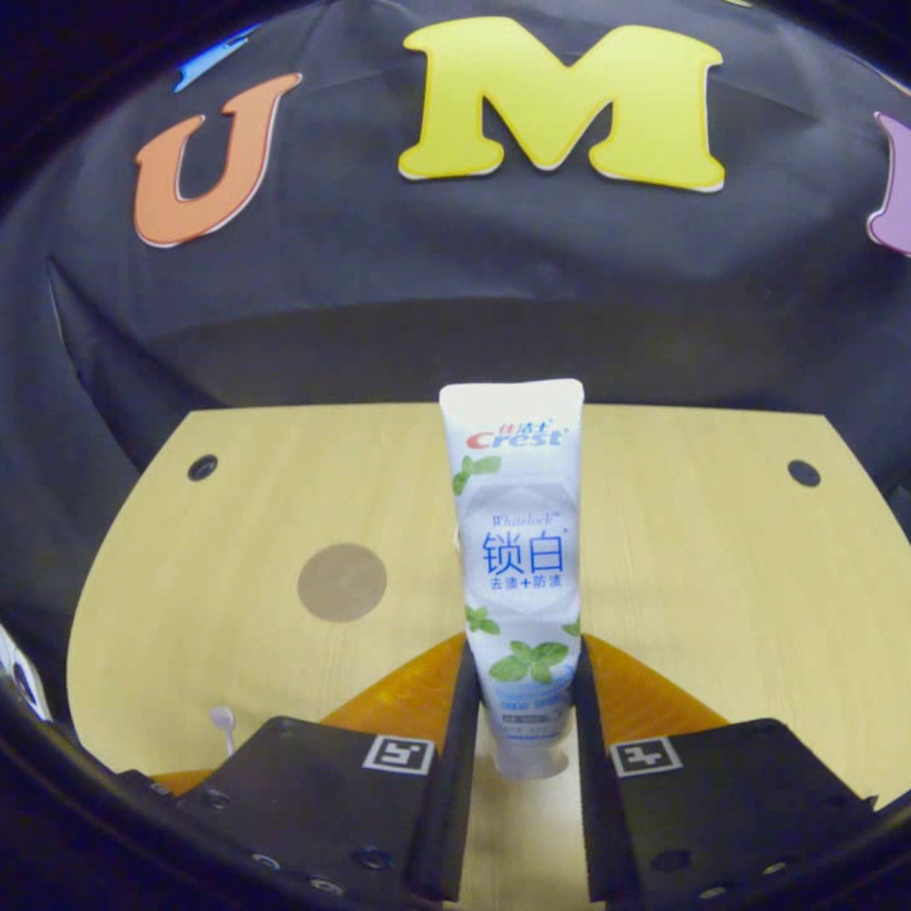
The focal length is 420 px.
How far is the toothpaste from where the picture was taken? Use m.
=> 0.105
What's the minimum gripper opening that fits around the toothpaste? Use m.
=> 0.031
